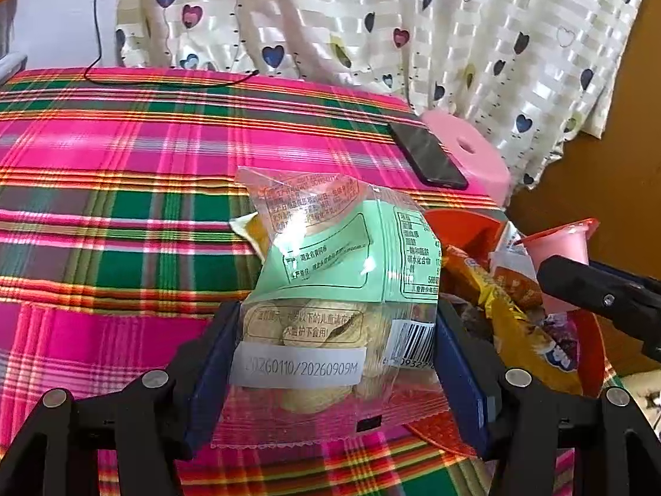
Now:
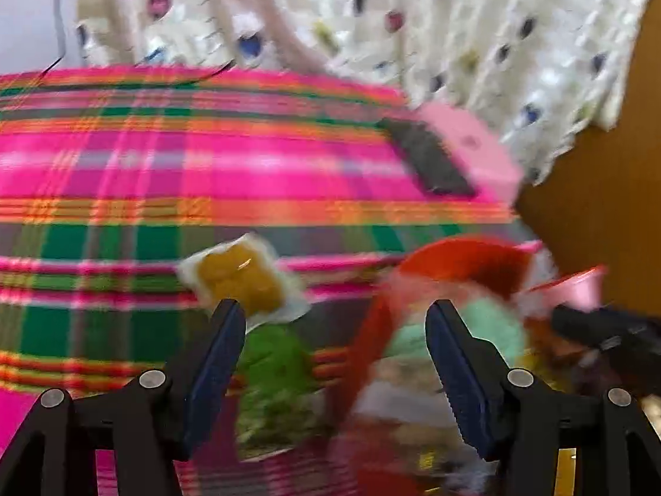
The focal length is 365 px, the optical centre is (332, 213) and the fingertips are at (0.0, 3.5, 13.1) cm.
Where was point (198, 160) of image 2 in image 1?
[238, 148]
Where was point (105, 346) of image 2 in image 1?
[173, 279]
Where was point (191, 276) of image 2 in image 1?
[241, 231]
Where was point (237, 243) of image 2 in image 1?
[277, 210]
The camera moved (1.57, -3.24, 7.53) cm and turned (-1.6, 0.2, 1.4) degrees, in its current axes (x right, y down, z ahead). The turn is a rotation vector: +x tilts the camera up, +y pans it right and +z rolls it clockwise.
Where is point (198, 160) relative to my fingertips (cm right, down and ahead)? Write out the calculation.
Same point in image 1: (238, 148)
Lens distortion: too large to triangulate
Depth ≈ 32.5 cm
Right of the camera ≈ -12.6 cm
Down from the camera ≈ -5.0 cm
Offset = (right, down, depth) − fingertips = (-12.6, -5.0, 32.5) − (0.0, 3.5, 13.1) = (-12.6, -8.5, 19.4) cm
If I closed now, would that point be between the fingertips? no
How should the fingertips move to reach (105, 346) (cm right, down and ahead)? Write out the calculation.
Same point in image 1: (173, 279)
Lens distortion: too large to triangulate
Depth ≈ 17.1 cm
Right of the camera ≈ -13.1 cm
Down from the camera ≈ 7.7 cm
Offset = (right, down, depth) − fingertips = (-13.1, 7.7, 17.1) − (0.0, 3.5, 13.1) = (-13.1, 4.2, 4.0) cm
If I closed now, would that point be between the fingertips? no
